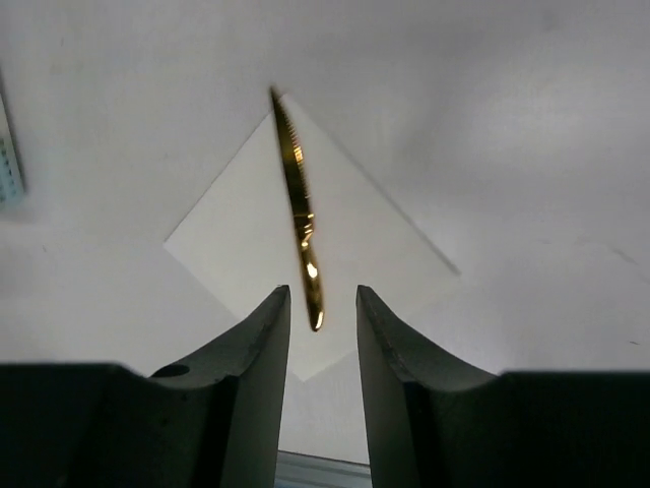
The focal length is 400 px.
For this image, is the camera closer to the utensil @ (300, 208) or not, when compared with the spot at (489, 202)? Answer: No.
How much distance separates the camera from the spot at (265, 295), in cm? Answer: 37.8 cm.
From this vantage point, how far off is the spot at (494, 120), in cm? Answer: 26.2 cm.
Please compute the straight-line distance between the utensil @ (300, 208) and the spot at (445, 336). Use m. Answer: 0.164 m.
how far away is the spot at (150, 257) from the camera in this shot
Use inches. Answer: 15.9 in.
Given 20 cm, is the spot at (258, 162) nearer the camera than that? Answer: No.
